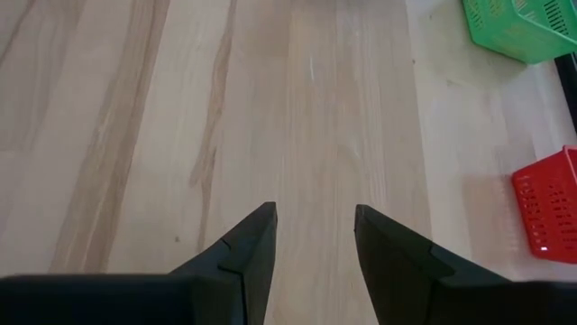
Q: To look directly at the green basket at column 526, row 28, should a person facing the camera head-on turn right or left?
A: Left.
Q: Someone sees this photo reflected in a mirror. Which half, left or right, should they look at to find the red basket at column 545, row 181?
A: Left.
